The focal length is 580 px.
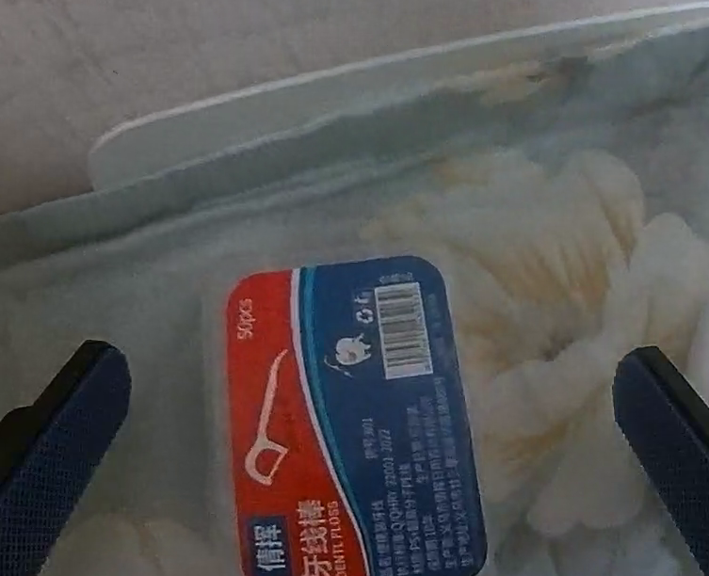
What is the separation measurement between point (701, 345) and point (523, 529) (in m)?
0.066

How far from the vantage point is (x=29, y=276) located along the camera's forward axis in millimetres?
163

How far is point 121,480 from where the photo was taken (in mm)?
136

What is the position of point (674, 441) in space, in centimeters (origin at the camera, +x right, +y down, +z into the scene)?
(5.4, 2.8, 8.7)

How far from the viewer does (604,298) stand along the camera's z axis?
144 mm

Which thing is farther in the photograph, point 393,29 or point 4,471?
point 393,29

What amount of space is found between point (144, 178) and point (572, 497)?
150 millimetres

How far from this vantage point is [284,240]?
16.0 centimetres

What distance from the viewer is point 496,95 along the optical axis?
0.171 meters

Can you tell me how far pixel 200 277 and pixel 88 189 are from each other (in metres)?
0.058

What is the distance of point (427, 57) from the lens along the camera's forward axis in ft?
0.549

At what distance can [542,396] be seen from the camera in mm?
135

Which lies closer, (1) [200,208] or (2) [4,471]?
(2) [4,471]

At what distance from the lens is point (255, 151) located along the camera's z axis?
0.561ft

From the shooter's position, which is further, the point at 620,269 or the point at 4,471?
the point at 620,269

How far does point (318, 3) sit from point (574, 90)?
0.085 m

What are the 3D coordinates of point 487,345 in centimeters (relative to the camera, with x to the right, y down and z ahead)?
(3.3, 1.5, 14.2)

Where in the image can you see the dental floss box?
[349,438]
